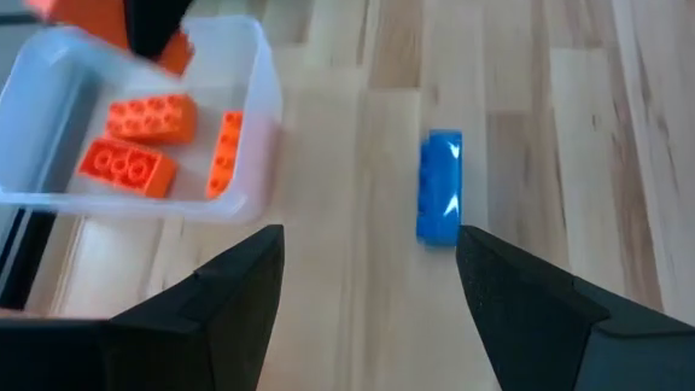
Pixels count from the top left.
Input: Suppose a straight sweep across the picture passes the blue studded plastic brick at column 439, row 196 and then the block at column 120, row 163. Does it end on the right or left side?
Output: Left
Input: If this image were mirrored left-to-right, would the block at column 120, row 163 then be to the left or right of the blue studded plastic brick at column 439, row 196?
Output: Right
